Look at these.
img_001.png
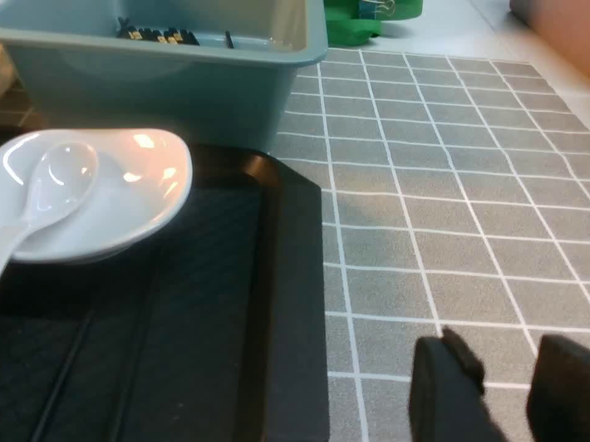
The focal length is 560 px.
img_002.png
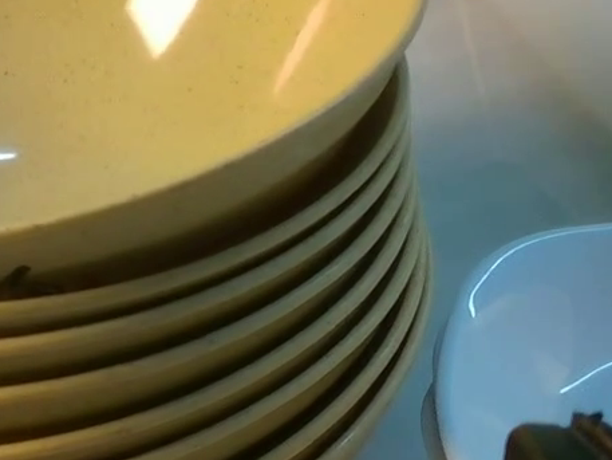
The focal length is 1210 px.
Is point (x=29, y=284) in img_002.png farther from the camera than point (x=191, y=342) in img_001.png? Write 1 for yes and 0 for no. 0
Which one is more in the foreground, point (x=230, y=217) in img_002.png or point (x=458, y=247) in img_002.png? point (x=230, y=217) in img_002.png
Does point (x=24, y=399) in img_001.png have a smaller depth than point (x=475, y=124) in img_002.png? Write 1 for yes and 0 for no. 1
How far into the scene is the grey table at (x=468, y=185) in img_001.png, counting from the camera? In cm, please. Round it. 44 cm
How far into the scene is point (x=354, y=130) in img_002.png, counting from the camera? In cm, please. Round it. 30 cm
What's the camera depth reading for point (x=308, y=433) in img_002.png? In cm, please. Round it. 29 cm
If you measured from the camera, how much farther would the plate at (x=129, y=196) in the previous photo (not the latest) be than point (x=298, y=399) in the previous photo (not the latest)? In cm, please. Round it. 11 cm
